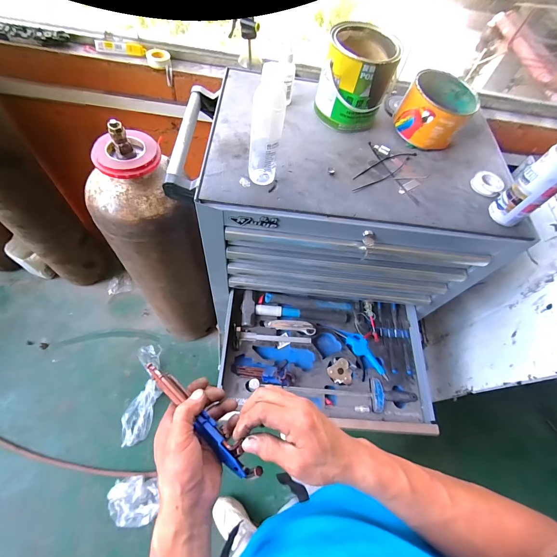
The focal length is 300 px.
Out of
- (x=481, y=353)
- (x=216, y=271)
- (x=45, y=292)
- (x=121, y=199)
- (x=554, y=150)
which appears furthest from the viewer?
(x=45, y=292)

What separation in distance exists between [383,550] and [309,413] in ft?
0.466

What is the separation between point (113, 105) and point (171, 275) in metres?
0.613

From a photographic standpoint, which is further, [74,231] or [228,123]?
[74,231]

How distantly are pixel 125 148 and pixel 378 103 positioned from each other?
0.587 metres

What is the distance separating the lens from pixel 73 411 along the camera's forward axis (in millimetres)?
1277

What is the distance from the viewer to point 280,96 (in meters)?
0.474

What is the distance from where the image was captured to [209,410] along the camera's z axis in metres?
0.385

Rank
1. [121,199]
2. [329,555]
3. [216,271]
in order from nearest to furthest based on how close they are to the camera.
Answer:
[329,555] < [121,199] < [216,271]

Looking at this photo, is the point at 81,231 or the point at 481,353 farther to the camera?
the point at 81,231

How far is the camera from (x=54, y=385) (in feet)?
4.390

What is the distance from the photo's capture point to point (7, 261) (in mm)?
1458

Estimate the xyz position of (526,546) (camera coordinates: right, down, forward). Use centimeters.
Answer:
(23.5, 25.4, 28.0)

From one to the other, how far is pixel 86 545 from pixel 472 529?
148.6 cm

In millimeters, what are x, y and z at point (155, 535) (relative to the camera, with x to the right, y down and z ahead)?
(-120, 250, 288)

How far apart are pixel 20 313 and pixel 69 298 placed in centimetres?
22.8

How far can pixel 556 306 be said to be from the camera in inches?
32.10

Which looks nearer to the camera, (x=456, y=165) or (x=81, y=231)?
(x=456, y=165)

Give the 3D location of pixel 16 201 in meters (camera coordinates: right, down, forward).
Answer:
(-0.913, -0.269, 1.028)

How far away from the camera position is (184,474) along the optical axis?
0.305m

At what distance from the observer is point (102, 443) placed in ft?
4.126

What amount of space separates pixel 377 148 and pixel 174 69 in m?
0.635

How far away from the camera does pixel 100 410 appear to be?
1285mm
